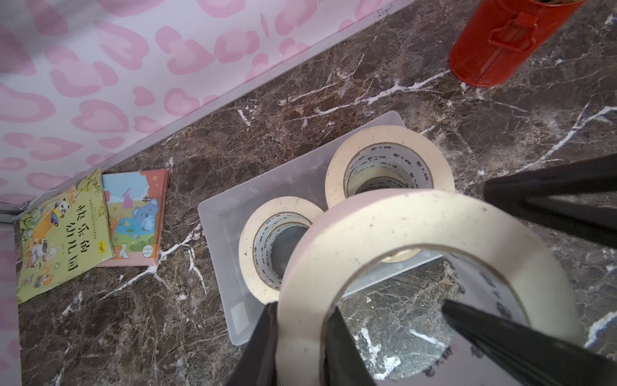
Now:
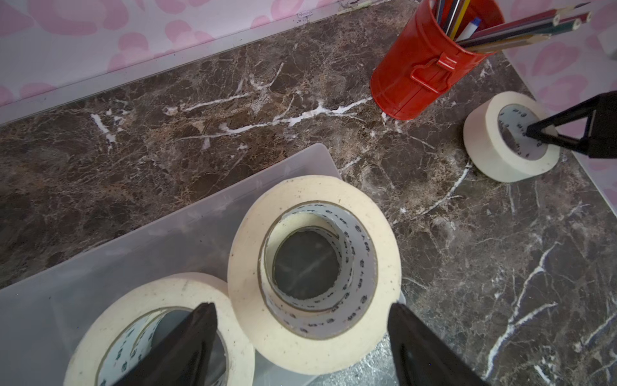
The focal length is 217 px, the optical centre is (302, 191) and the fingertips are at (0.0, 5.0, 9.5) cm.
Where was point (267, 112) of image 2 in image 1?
[350, 95]
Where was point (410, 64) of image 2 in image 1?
[488, 30]
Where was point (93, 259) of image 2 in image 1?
[241, 194]
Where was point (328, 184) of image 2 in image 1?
[395, 130]
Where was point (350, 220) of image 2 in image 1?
[412, 159]
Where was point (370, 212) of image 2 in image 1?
[429, 151]
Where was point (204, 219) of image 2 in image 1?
[304, 175]
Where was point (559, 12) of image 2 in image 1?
out of view
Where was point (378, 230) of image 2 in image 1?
[436, 163]
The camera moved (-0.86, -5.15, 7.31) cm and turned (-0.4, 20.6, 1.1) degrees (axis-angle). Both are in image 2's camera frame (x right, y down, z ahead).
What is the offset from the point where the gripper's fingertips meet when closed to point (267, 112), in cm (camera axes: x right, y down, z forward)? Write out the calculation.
Match in image 1: (350, 95)
Lens distortion: small, but non-square pixels can throw off triangulation
Depth ~ 27.1 cm
Right of the camera ~ -4.5 cm
Down from the camera ~ -9.3 cm
Offset = (right, down, depth) - fingertips = (-4.5, -9.3, 27.1) - (0.0, 5.0, 9.5) = (-4.5, -14.3, 17.6) cm
Between the fingers? no
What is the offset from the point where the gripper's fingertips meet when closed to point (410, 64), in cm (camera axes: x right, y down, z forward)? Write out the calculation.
Match in image 1: (488, 30)
Lens distortion: small
With the camera's turn undone = (488, 30) rotated by (0.4, -20.6, -1.1) degrees = (379, 56)
Disparity in x = 379 - 410 = -31 px
Pixels from centre = 379 - 302 = 77 px
Depth = (focal length * move right - pixels from centre * move ahead) / disparity = (217 * (-0.86) - 77 * 7.31) / (-31) = (-186.62 - 562.87) / (-31) = -749.49 / (-31) = 24.2 cm
Right of the camera ~ 12.1 cm
Down from the camera ~ -13.3 cm
Offset = (right, down, depth) - fingertips = (12.1, -13.3, 24.2) - (0.0, 5.0, 9.5) = (12.1, -18.3, 14.7) cm
Between the fingers? no
